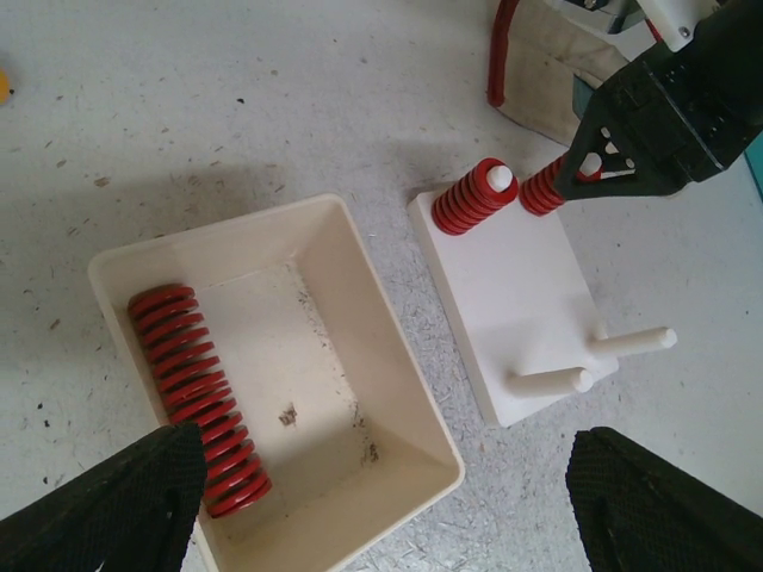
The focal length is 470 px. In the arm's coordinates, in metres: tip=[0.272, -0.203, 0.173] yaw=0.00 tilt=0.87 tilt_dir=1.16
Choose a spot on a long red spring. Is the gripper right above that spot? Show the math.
Long red spring: at (192, 384)
Going straight down, the gripper lands at: (257, 454)
Gap right in the picture ≈ -0.036 m
Gap up in the picture ≈ 0.030 m
Picture right, in the arm's axes = (cos(yaw), sin(yaw)) = (cos(0.00), sin(0.00)) = (1.000, 0.000)
Picture up, in the arm's axes = (-sin(yaw), cos(yaw)) = (0.000, 1.000)
Move = gap right × picture right + gap up × picture up = -0.036 × (1.000, 0.000) + 0.030 × (0.000, 1.000) = (-0.036, 0.030) m
Goal = tip + move = (0.272, -0.203) + (-0.036, 0.030) = (0.236, -0.173) m
Distance to move = √((-0.036)² + 0.030²) = 0.047 m
Lined up (within 0.02 m)? 0.047 ≥ 0.02, so no
